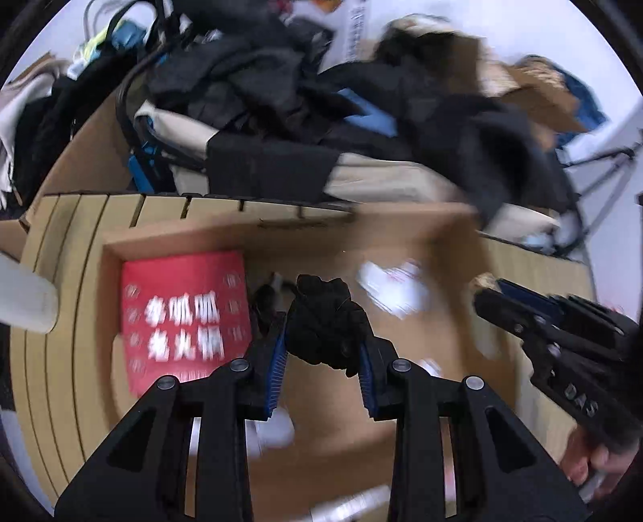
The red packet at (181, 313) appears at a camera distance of 6.0 inches.
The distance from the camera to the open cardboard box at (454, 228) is 8.5 inches.
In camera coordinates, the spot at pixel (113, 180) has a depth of 13.6 inches.
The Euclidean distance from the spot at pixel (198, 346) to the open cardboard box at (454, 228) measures 9.6 inches.
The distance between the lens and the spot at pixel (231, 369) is 2.9 inches.
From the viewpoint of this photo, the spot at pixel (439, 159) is 10.3 inches away.
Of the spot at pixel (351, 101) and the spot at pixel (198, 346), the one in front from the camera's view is the spot at pixel (198, 346).
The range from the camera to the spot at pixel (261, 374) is 3.0 inches.
